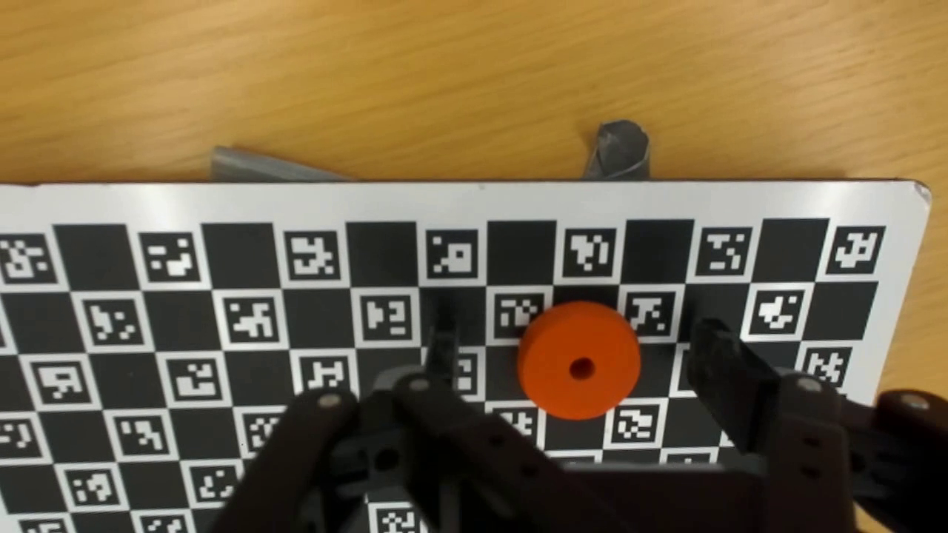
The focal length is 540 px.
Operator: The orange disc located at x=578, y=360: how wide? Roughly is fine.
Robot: ~4 centimetres
